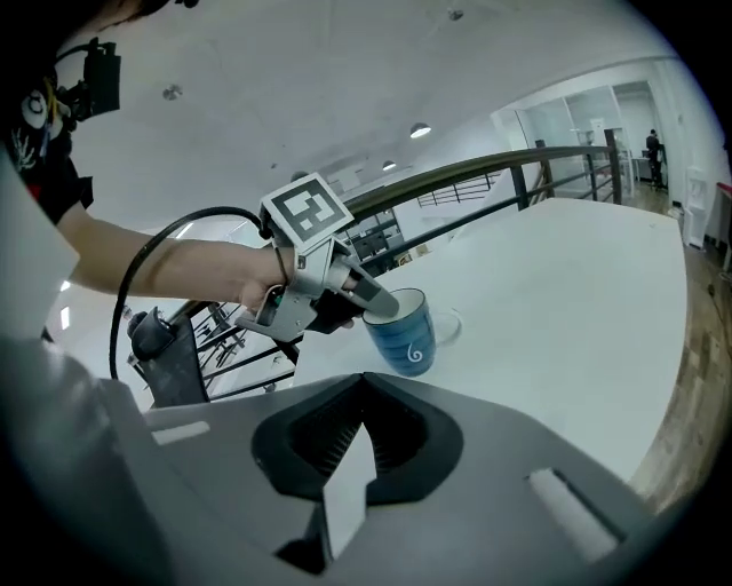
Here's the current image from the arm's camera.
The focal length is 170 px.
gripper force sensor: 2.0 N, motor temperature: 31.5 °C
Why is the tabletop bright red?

It isn't red; it's white.

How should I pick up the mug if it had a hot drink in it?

By its handle, keeping it upright.

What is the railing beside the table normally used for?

It keeps people from falling over the edge.

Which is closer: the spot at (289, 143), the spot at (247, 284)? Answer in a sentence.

The spot at (247, 284) is the nearer one.

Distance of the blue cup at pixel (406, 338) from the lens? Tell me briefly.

Close to 17.7 centimeters.

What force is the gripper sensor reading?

2.0 N

